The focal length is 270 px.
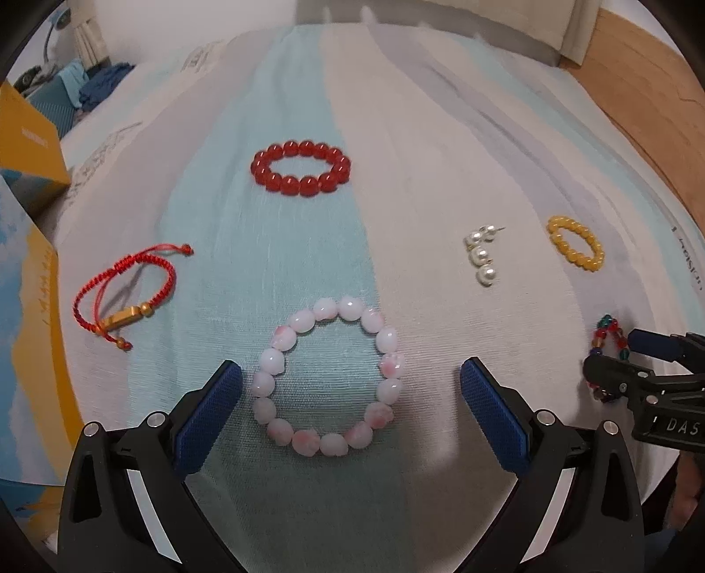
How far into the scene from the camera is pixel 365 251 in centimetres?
15.1

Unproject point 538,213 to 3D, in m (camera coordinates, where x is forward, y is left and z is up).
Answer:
(0.183, -0.159, 0.064)

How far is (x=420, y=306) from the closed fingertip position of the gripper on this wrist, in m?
0.04

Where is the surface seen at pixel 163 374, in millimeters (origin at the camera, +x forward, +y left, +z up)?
(109, 95, -43)

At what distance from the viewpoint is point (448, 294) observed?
0.460 ft

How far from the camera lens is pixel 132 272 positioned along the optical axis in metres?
0.14

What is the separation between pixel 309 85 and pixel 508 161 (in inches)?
11.41

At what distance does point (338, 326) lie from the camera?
0.13 metres

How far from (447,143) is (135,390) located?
31.2 centimetres

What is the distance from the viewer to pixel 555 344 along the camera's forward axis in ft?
0.42

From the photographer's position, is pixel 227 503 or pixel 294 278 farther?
pixel 294 278

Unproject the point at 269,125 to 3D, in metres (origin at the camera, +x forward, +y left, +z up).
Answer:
(0.233, 0.084, 0.169)

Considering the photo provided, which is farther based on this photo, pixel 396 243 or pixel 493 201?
pixel 493 201

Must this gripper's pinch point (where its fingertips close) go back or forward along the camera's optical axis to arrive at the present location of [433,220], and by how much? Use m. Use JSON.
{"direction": "forward", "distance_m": 0.037}

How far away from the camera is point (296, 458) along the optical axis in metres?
0.10

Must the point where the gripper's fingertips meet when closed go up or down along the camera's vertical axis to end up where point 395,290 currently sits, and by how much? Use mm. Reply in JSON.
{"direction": "up", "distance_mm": 34}

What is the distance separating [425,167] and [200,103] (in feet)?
1.17

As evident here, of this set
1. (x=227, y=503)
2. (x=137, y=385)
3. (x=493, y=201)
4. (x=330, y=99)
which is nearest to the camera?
(x=227, y=503)

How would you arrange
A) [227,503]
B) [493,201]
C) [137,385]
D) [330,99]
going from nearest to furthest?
1. [227,503]
2. [137,385]
3. [493,201]
4. [330,99]

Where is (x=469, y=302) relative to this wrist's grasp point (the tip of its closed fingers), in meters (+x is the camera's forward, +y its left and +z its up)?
(0.008, -0.065, 0.028)

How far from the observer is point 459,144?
0.746ft

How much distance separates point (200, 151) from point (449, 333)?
0.863ft

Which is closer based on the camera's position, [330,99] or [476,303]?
[476,303]

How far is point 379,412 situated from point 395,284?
0.216ft

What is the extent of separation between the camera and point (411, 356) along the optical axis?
0.12 meters

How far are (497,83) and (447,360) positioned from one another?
2.221ft

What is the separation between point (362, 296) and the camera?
0.449 ft
